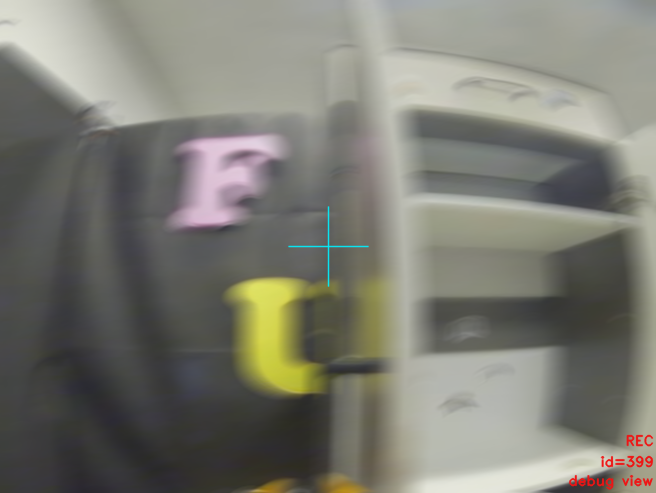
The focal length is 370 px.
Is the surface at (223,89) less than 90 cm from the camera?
No.
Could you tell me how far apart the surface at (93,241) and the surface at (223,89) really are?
About 167.4 cm.
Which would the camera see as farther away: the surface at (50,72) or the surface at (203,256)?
The surface at (50,72).
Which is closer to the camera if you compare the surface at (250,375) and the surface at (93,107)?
The surface at (250,375).
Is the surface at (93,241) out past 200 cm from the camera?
No.
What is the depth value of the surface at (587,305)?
About 61.7 cm.
